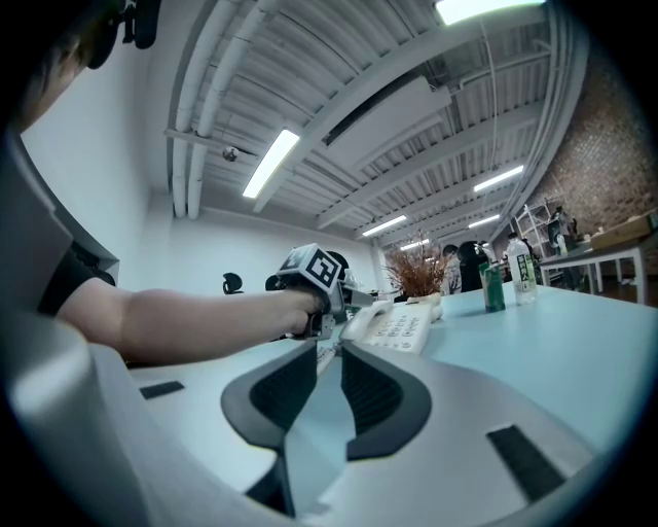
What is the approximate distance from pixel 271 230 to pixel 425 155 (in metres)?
3.245

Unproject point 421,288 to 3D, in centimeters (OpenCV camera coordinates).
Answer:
(26.0, 7.4, 40.1)

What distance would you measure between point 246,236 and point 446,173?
176.63 inches

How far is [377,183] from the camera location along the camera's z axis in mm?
2756

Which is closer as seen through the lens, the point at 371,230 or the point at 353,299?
the point at 353,299

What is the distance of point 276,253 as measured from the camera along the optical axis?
10.070 ft

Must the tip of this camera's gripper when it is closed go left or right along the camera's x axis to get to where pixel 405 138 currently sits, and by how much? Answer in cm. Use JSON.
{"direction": "right", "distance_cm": 102.6}

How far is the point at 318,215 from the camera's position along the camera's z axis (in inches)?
150.49

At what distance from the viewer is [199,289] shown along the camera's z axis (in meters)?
2.080

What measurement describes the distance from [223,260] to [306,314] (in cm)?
286.6

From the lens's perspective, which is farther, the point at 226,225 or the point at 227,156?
the point at 226,225

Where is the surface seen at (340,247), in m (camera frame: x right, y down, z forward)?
(0.312, -0.420, 4.246)

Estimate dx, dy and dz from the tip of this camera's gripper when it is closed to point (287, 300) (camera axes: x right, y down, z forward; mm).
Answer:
(-47, -5, 86)

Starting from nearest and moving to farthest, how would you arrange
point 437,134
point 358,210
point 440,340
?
point 440,340
point 437,134
point 358,210

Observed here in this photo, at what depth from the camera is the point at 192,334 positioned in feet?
0.391

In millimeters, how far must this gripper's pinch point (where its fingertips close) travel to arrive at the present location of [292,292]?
107

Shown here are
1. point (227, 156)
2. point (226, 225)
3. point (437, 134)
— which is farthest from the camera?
point (226, 225)

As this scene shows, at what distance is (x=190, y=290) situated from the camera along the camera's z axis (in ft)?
6.499

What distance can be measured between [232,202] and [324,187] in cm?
181.5

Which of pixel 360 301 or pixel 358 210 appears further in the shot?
pixel 358 210

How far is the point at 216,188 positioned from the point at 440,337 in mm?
3563

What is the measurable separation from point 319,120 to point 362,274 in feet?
12.601

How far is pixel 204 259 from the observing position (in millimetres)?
2213

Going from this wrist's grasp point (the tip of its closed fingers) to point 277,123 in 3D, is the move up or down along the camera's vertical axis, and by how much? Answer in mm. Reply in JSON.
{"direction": "up", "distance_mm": 1864}

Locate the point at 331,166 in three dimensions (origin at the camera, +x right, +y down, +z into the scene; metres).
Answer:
(0.035, -1.633, 2.381)

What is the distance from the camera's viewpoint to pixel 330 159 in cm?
223.3

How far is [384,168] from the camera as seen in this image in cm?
253.8
